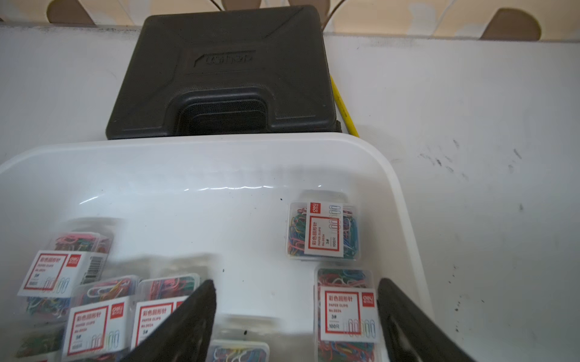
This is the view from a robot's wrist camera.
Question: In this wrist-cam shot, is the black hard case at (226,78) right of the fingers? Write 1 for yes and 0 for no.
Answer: 0

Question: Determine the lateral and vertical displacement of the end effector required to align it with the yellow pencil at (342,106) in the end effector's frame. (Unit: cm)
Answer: In gripper coordinates, pointing the fingers straight at the yellow pencil at (342,106) calls for a shift of 6.3 centimetres to the right and 4.5 centimetres up.

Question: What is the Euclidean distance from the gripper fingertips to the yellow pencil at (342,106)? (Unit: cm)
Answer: Looks like 24.2 centimetres.

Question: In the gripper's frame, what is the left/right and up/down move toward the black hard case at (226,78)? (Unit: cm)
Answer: You'd move 7.8 centimetres to the left and 7.9 centimetres up.

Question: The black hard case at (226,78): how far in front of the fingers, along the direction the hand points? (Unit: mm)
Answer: That'd be 181 millimetres.

